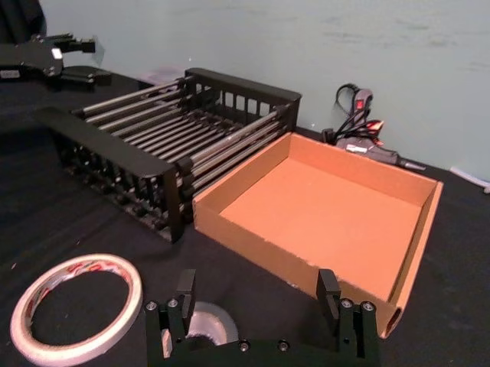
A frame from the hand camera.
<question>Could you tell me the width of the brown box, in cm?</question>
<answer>20.3 cm.</answer>
